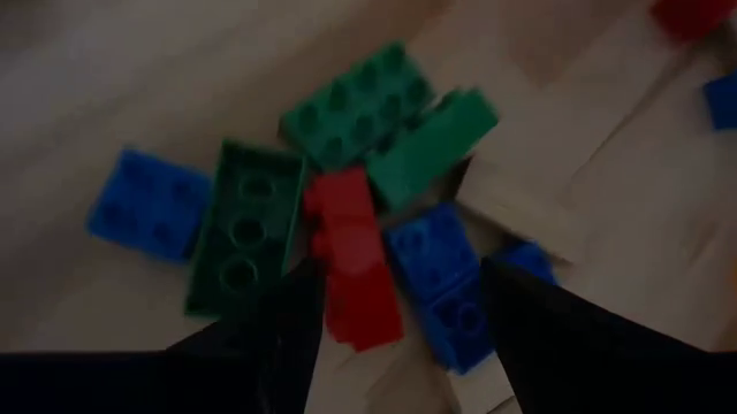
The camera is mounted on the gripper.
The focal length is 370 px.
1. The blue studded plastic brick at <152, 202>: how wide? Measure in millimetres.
33 mm
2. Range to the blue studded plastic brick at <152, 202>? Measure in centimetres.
12.9 cm
